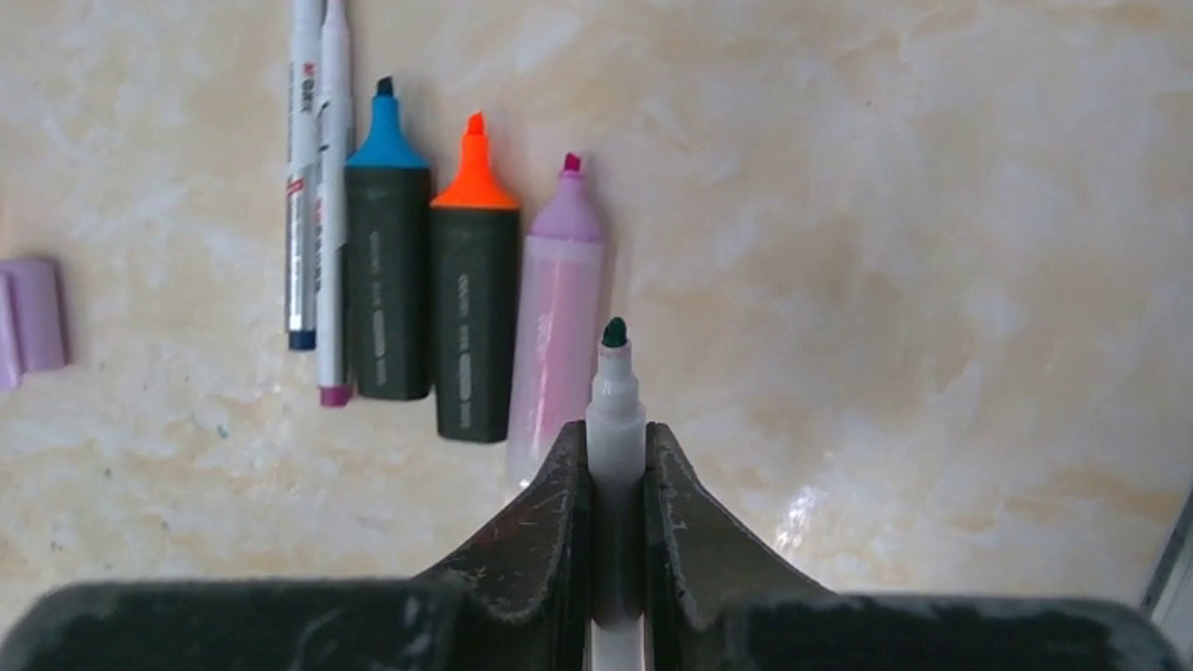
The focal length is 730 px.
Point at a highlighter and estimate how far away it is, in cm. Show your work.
Position in the image: (472, 211)
Edges: (475, 115), (475, 440)
Apparent size = 440 - 115 = 325 px
Actual size: about 9.9 cm
Depth = focal length * actual size / apparent size = 730 * 9.9 / 325 = 22.2 cm
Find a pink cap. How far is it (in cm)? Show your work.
Position in the image: (16, 284)
Edges: (11, 260), (24, 371)
Apparent size = sqrt((24 - 11)^2 + (371 - 260)^2) = 112 px
Actual size: about 3.9 cm
Depth = focal length * actual size / apparent size = 730 * 3.9 / 112 = 25.4 cm
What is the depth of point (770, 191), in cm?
21.5
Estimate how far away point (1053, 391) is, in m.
0.208
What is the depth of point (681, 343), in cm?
22.5
